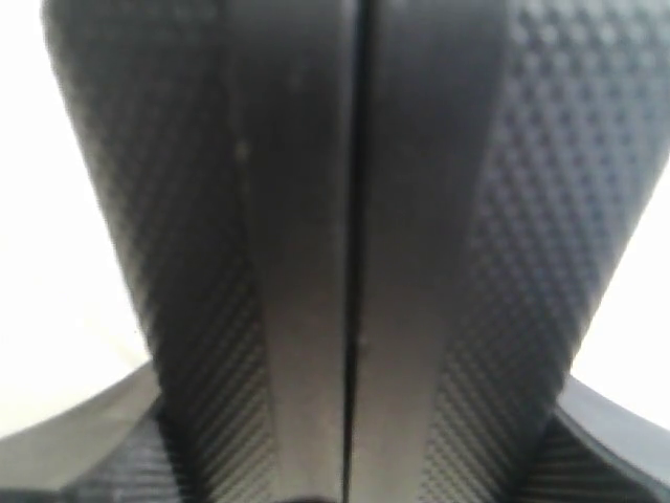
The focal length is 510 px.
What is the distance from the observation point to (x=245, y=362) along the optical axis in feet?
0.24

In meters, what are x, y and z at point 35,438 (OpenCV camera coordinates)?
(-0.037, 0.026, 0.065)

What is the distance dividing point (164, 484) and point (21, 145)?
0.26 metres

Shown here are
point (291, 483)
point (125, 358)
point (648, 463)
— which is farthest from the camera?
point (125, 358)

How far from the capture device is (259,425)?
81 millimetres

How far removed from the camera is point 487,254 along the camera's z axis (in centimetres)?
6.2

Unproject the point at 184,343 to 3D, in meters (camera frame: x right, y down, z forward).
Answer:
(-0.021, 0.015, 0.072)

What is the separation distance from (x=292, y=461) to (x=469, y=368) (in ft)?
0.12

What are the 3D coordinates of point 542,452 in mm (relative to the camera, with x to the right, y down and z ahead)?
(31, 32, 77)

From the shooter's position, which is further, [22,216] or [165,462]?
[22,216]

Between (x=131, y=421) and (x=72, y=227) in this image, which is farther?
(x=72, y=227)

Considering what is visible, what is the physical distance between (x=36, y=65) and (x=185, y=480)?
0.30m

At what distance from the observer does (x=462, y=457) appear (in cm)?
8.3

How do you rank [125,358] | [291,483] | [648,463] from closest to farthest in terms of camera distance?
1. [648,463]
2. [291,483]
3. [125,358]

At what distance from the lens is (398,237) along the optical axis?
0.06 metres

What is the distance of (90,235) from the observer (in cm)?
26.7

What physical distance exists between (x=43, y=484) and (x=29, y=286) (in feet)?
0.72

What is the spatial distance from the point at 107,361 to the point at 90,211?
0.268 ft

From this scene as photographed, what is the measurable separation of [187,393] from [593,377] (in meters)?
0.43

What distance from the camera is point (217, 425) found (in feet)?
0.26

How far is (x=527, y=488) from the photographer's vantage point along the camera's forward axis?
8.2 centimetres

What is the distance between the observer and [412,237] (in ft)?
0.20

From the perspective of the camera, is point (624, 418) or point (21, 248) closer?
point (624, 418)
